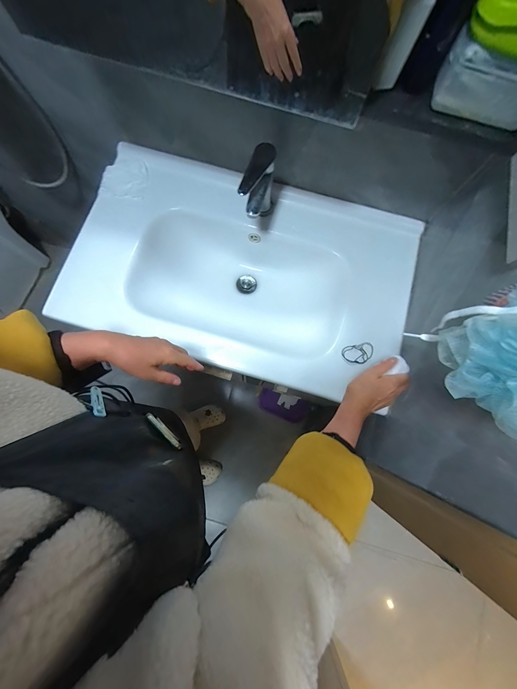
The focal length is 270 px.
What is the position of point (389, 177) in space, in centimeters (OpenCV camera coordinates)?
(27.4, -35.1, 56.2)

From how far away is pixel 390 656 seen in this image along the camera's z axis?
110.0 centimetres

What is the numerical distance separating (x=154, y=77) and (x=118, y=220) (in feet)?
0.93

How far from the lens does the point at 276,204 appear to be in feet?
2.16

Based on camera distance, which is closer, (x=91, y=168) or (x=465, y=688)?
(x=91, y=168)

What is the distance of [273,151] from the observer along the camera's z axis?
0.50 meters

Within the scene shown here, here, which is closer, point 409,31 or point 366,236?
point 409,31

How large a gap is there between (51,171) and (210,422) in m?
1.07

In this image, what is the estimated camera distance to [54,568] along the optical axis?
146mm

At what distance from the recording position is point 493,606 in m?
1.08

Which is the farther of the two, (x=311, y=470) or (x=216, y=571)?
(x=311, y=470)

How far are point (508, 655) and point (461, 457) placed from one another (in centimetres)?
138.0

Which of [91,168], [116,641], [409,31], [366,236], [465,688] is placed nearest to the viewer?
[116,641]

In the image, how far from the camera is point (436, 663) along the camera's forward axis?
1040 millimetres

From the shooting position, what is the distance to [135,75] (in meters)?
0.50

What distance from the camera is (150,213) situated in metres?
0.65

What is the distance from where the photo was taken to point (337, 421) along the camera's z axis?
421 millimetres

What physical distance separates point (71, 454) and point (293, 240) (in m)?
0.63

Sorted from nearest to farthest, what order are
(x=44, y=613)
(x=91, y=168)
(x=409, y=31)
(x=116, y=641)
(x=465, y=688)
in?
(x=44, y=613) → (x=116, y=641) → (x=409, y=31) → (x=91, y=168) → (x=465, y=688)

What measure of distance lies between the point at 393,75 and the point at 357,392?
1.447 feet

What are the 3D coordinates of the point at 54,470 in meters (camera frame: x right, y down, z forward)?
(-0.169, 0.105, 0.223)

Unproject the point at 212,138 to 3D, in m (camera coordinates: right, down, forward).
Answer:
(-0.106, -0.473, 0.615)

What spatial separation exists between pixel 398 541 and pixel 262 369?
3.735ft
